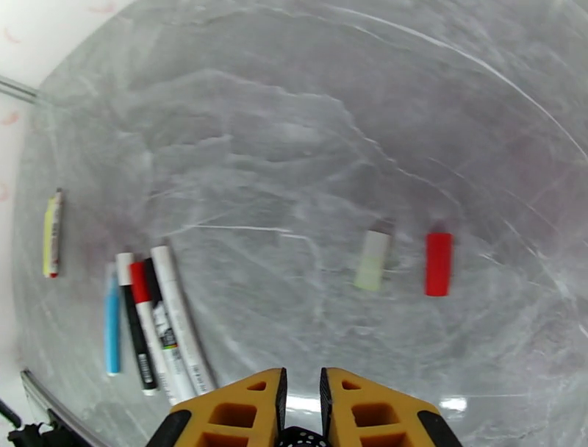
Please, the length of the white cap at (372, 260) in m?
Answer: 0.039
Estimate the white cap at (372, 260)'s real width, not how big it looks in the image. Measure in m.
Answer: 0.017
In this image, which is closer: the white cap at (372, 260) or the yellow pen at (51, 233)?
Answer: white cap
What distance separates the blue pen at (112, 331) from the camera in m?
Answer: 0.270
